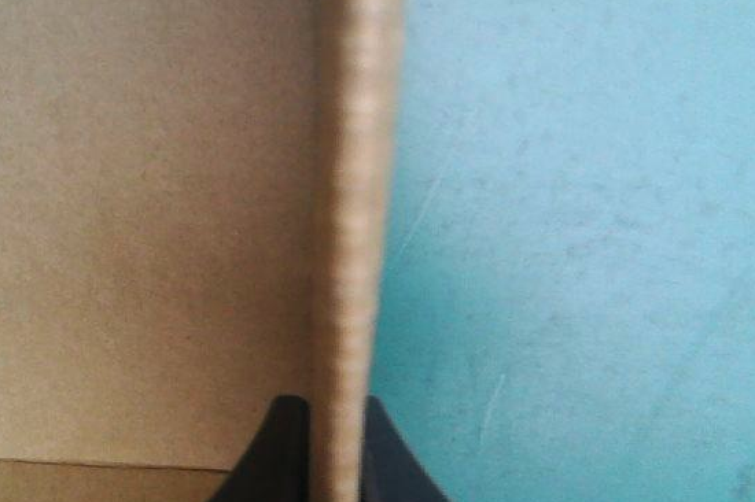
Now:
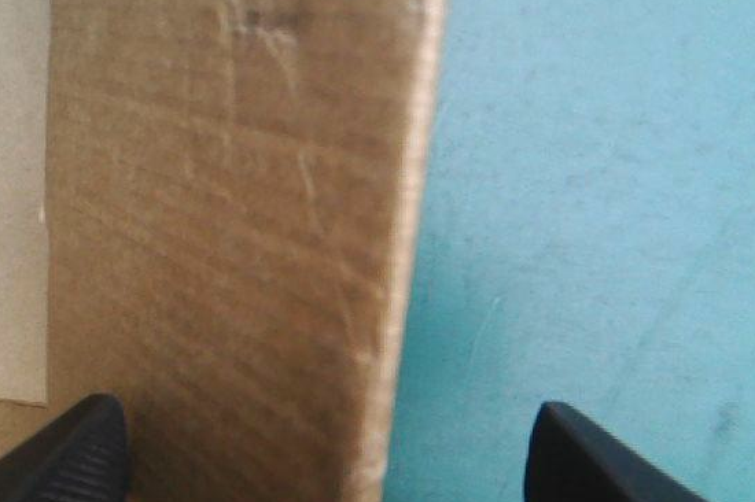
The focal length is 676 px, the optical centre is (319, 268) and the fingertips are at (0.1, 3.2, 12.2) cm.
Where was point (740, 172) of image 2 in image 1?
[747, 230]
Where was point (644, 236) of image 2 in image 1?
[651, 303]
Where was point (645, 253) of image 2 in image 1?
[653, 319]
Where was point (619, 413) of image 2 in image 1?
[636, 482]
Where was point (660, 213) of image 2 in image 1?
[666, 278]
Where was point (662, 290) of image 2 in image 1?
[672, 355]
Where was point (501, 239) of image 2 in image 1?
[503, 315]
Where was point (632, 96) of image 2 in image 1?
[630, 160]
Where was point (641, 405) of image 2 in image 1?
[658, 473]
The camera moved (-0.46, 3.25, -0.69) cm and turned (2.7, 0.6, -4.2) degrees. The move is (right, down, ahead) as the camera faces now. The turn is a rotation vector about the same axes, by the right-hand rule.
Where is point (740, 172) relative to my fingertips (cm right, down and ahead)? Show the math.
Same point in image 1: (747, 230)
Lens distortion: small
With the camera's turn undone = (747, 230) rotated by (-2.7, -0.6, 4.2) degrees = (737, 293)
Parallax in y = 293 - 172 = 121 px
Pixels from centre = 293 - 268 = 25 px
Depth = (focal length × move down - pixels from centre × move ahead) / parallax = (676 × 3.25 - 25 × (-0.69)) / 121 = (2197 - (-17.25)) / 121 = 2214.25 / 121 = 18.3 cm
Right of the camera = (x - centre x) × depth / focal length = (740 - 319) × 18.3 / 676 = 11.4 cm
Down from the camera = (y - centre y) × depth / focal length = (172 - 268) × 18.3 / 676 = -2.6 cm
From the fingertips = (right, down, depth) - fingertips = (11.4, -2.6, 18.3) - (0.1, 3.2, 12.2) = (11.3, -5.8, 6.1) cm
Between the fingers? no
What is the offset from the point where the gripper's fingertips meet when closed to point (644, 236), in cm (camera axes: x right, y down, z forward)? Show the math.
Same point in image 1: (651, 303)
Lens distortion: small
With the camera's turn undone = (651, 303) rotated by (-2.7, -0.6, 4.2) degrees = (639, 359)
Parallax in y = 359 - 236 = 123 px
Pixels from centre = 359 - 268 = 91 px
Depth = (focal length × move down - pixels from centre × move ahead) / parallax = (676 × 3.25 - 91 × (-0.69)) / 123 = (2197 - (-62.79)) / 123 = 2259.79 / 123 = 18.4 cm
Right of the camera = (x - centre x) × depth / focal length = (644 - 319) × 18.4 / 676 = 8.8 cm
Down from the camera = (y - centre y) × depth / focal length = (236 - 268) × 18.4 / 676 = -0.9 cm
From the fingertips = (right, down, depth) - fingertips = (8.8, -0.9, 18.4) - (0.1, 3.2, 12.2) = (8.7, -4.1, 6.2) cm
Between the fingers? no
